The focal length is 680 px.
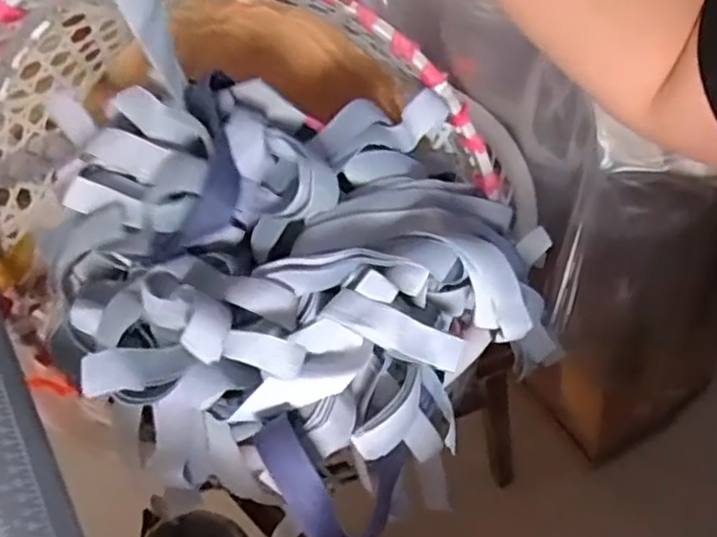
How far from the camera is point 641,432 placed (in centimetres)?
98.6

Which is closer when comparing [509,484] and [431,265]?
[431,265]

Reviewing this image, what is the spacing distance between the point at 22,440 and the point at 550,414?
809 millimetres

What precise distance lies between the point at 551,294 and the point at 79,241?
44.8 cm

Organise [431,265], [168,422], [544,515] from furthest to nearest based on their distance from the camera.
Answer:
[544,515] → [168,422] → [431,265]

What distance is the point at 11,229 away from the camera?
2.014ft

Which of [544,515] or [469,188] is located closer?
[469,188]

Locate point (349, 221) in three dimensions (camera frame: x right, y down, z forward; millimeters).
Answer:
(-5, -32, 469)

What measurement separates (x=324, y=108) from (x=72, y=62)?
0.226m

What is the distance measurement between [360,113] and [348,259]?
0.137 meters

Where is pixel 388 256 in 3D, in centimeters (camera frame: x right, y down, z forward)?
(2.0, -0.8, 42.7)

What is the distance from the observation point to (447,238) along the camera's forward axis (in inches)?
17.18

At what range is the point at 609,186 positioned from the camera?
1.824 ft

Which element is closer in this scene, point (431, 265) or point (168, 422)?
point (431, 265)

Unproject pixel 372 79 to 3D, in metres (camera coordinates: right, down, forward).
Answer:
(0.016, -0.187, 0.683)

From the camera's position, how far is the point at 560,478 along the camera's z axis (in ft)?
3.290

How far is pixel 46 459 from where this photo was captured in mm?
416

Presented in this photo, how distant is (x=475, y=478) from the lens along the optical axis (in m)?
1.037

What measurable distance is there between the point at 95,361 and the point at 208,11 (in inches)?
14.04

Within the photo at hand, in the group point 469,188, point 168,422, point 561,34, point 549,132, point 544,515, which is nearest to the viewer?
point 561,34

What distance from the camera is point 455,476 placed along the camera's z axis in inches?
40.96

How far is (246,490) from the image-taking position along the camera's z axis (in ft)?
1.700

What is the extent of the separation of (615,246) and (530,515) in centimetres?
55.6
